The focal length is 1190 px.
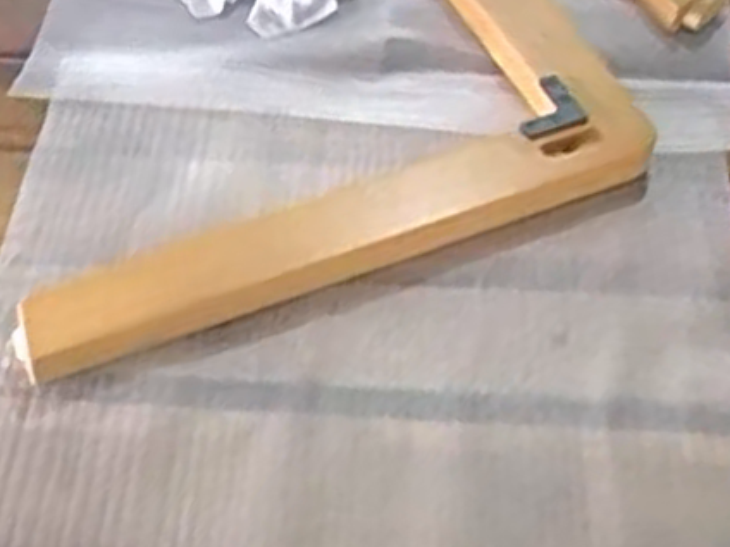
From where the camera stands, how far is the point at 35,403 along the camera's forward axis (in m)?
0.697

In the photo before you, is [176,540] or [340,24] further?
[340,24]

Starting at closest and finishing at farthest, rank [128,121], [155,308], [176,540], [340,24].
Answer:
[176,540] → [155,308] → [128,121] → [340,24]

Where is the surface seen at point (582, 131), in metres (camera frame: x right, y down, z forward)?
(0.146, -0.098, 0.830)

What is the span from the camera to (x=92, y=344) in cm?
71.3

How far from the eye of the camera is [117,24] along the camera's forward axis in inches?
37.75

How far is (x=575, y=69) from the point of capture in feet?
2.958

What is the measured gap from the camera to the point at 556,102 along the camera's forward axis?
0.871 metres

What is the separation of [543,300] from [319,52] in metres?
0.288

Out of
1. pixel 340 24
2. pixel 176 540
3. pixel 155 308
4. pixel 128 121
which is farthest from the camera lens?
pixel 340 24

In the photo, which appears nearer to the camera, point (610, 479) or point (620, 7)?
point (610, 479)

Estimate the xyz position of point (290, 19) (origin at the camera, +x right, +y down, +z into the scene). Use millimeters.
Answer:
(-61, -208, 964)

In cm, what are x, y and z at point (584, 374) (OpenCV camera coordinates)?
(13.0, 6.0, 74.7)

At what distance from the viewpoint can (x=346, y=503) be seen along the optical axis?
677mm

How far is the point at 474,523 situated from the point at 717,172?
339mm

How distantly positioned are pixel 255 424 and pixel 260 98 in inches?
11.72

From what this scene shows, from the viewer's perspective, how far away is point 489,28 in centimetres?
95.7

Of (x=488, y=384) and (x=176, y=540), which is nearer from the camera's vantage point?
(x=176, y=540)

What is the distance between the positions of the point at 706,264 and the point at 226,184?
1.054 feet

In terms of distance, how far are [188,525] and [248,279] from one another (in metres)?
0.150

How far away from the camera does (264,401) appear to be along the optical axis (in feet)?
2.332

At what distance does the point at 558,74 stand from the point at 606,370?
0.246m

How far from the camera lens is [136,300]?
72.5 cm
